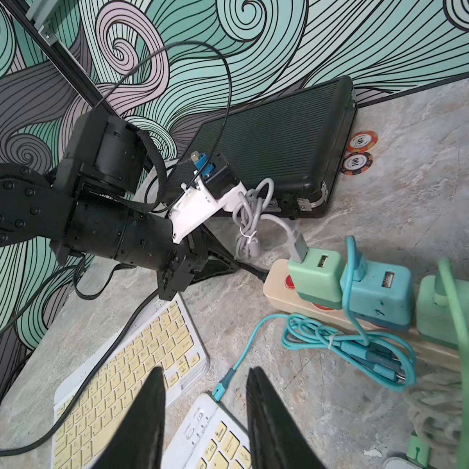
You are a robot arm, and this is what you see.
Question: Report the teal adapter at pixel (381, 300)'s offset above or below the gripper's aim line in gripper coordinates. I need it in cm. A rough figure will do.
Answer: 3 down

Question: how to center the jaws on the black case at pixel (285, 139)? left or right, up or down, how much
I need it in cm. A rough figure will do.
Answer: 11 to the right / 3 up

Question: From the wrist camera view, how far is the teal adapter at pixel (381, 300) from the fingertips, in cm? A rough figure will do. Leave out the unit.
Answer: 15

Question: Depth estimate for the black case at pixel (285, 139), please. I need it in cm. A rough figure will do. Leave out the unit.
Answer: 37

